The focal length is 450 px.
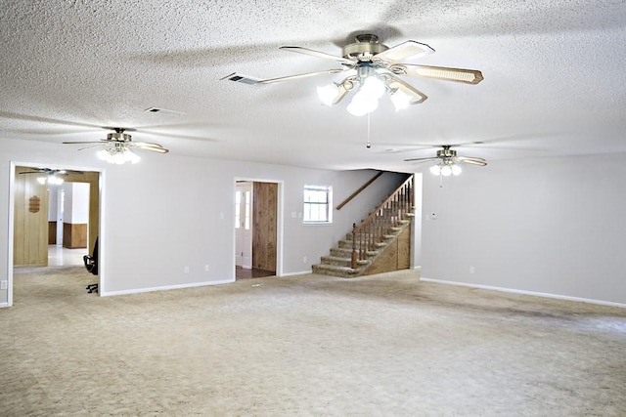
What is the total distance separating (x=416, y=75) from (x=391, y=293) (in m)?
5.32

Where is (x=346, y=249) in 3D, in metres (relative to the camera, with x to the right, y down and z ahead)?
(0.75, 0.92, 9.97)

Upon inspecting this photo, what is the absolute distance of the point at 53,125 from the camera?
16.2ft

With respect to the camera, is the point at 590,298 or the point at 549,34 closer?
the point at 549,34

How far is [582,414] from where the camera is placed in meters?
2.98

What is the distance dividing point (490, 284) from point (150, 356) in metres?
5.97

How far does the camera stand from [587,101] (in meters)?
3.66

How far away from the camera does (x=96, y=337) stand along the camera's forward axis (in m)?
4.59

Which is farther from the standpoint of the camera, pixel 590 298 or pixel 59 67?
pixel 590 298

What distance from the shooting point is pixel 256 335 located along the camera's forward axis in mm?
4746

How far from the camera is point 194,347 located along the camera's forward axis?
433 cm

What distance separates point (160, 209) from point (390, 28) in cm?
588

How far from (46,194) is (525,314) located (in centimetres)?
1003

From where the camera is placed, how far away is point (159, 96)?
12.1ft

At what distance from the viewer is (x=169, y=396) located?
319 cm

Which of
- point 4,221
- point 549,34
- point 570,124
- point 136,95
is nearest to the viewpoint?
point 549,34

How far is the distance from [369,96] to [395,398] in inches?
84.6

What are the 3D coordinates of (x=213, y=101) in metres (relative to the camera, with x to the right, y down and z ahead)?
(-0.85, -0.92, 3.81)

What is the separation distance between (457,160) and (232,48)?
14.7 feet

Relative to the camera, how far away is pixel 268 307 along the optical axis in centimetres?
613

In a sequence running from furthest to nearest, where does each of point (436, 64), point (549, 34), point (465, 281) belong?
point (465, 281)
point (436, 64)
point (549, 34)

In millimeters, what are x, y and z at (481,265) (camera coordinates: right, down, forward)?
(3009, 1012, 7957)

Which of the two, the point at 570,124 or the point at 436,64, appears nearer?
the point at 436,64
